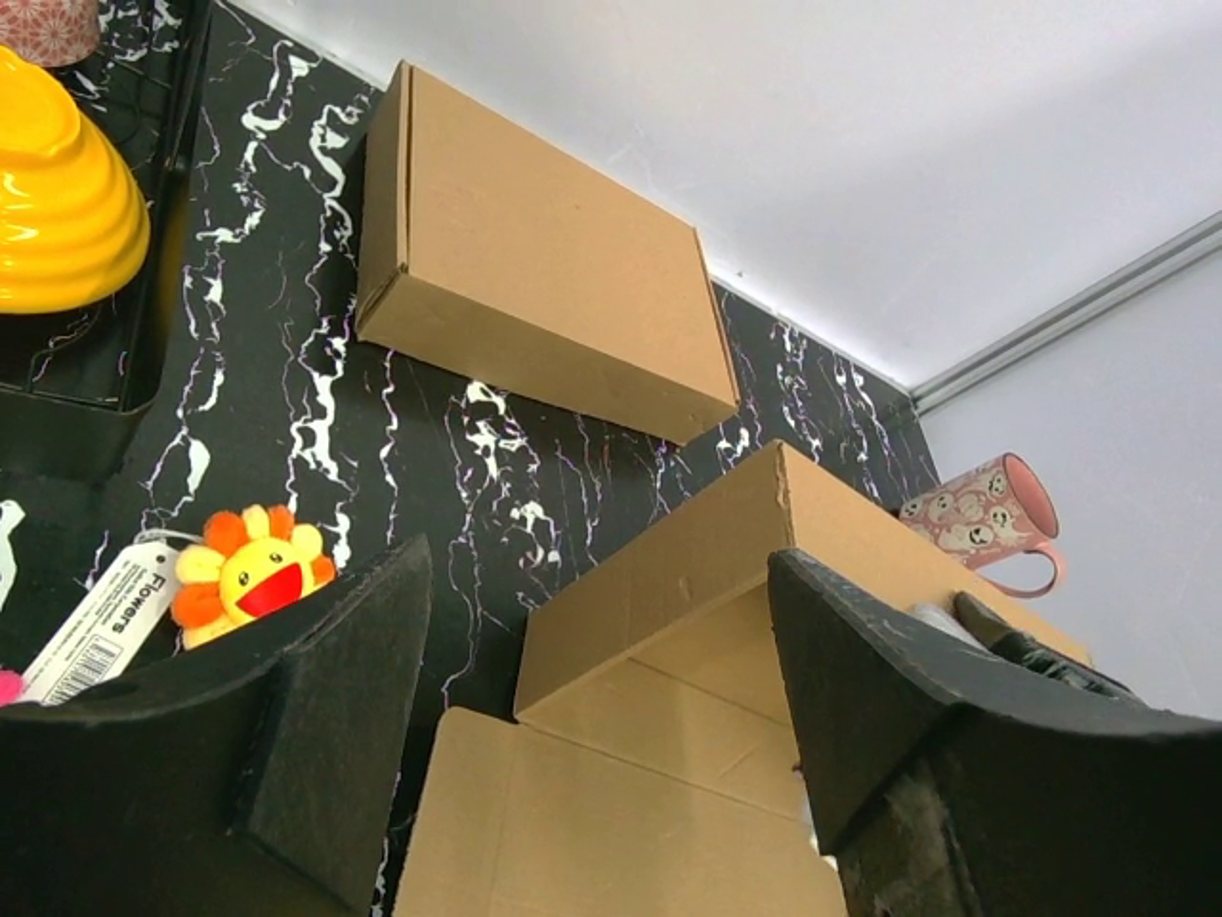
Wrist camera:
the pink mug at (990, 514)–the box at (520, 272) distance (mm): 482
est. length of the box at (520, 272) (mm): 265
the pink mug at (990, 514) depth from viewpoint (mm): 668
